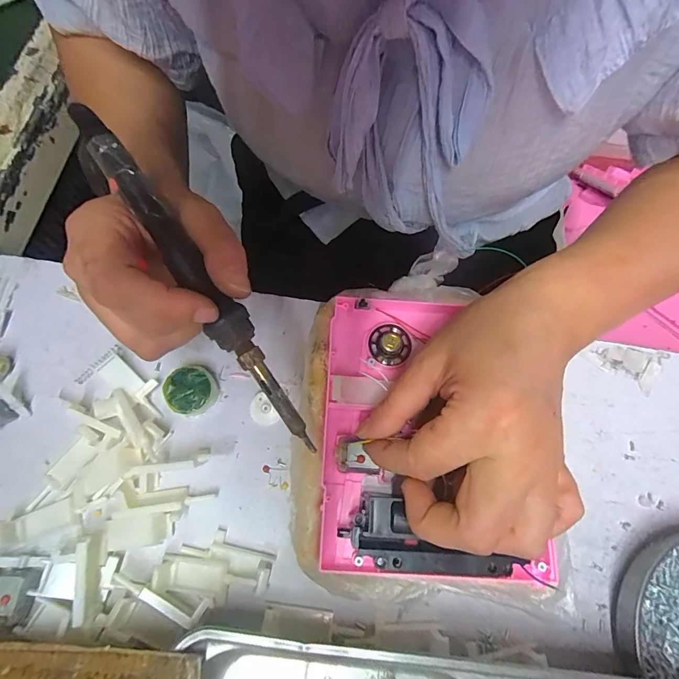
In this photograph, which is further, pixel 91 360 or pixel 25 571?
pixel 91 360

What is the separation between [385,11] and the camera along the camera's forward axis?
167 mm

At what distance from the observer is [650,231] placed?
215 millimetres

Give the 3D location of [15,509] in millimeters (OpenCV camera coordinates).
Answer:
(-210, 110, 248)

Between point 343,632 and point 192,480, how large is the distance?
0.436ft

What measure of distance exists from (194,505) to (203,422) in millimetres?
54

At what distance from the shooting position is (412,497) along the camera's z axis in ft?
0.602

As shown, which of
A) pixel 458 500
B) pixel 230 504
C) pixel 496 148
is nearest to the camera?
pixel 458 500

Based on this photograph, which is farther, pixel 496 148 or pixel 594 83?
pixel 496 148

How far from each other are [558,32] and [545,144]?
63 mm

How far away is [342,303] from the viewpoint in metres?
0.255

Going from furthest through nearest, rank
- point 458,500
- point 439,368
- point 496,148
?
point 496,148 > point 439,368 > point 458,500

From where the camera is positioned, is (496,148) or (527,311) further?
(496,148)

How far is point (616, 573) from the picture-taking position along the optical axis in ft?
0.813

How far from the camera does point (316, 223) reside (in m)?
0.368

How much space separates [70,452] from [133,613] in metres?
0.108

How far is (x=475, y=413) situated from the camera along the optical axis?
0.165 metres

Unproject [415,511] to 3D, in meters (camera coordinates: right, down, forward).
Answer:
(0.035, 0.080, 0.179)

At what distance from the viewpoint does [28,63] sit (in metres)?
0.355

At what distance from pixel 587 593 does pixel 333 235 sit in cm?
33.6

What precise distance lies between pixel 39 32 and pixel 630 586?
66.7 centimetres

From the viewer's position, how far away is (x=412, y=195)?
0.873ft

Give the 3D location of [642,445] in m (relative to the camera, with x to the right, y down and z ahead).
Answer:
(0.219, 0.077, 0.278)
